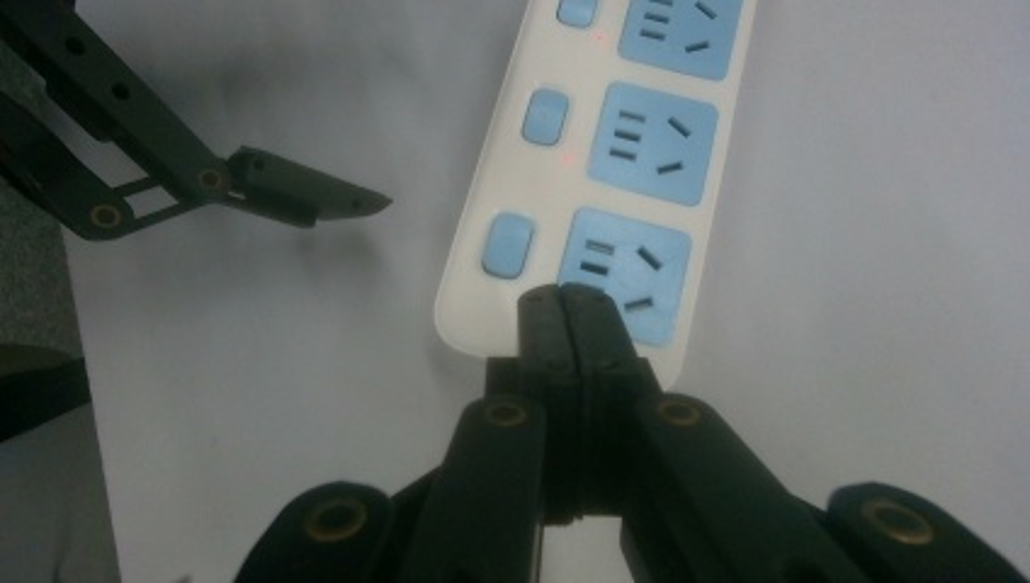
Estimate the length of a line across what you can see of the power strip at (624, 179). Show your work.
Actual size ~ 7.0 cm
Opposite edges: (482, 151), (715, 198)
Size in the image = sqrt((715 - 482)**2 + (198 - 151)**2) = 238 px
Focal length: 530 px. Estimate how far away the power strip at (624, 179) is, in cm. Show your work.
Depth = focal length * actual size / size in the image = 530 * 7.0 / 238 = 15.6 cm
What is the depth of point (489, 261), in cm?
15.0
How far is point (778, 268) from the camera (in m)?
0.180
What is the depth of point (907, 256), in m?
0.181
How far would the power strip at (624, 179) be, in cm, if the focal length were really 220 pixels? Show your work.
Depth = focal length * actual size / size in the image = 220 * 7.0 / 238 = 6.5 cm
